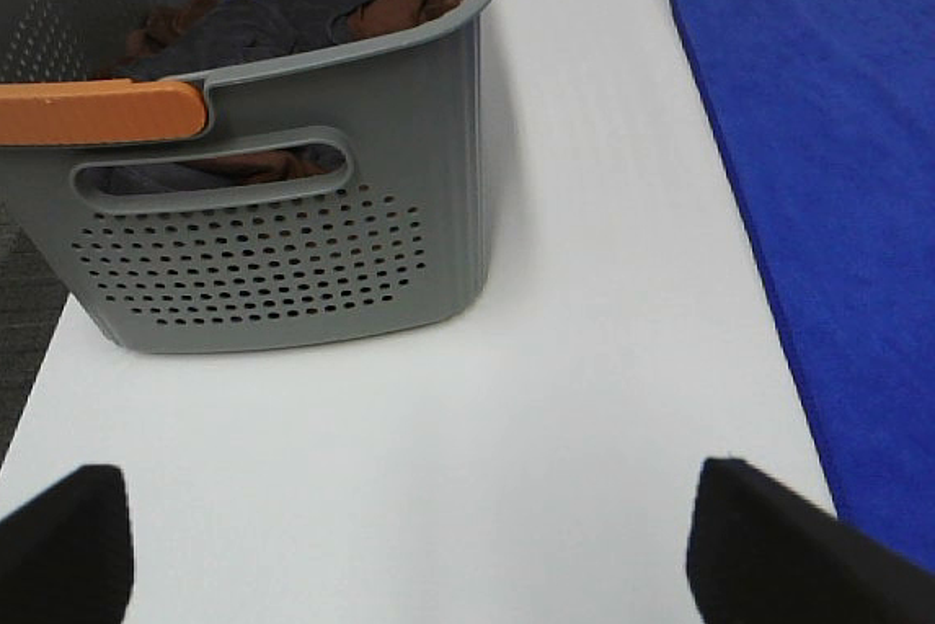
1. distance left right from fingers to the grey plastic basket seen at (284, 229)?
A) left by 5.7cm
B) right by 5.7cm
A
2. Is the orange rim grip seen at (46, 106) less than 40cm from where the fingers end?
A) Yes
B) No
A
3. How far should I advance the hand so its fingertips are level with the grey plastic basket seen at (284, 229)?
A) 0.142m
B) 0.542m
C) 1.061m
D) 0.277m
D
